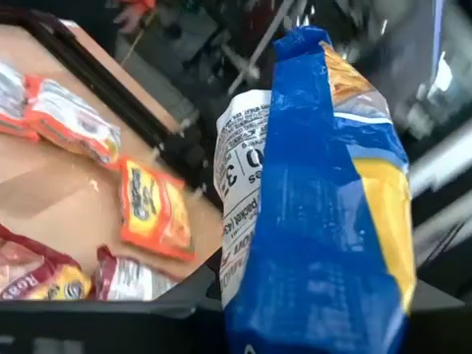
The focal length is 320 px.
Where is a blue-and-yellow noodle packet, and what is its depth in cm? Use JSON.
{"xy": [322, 301], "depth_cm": 5.2}
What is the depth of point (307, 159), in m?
0.07
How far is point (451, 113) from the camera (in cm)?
300.0
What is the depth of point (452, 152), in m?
2.88
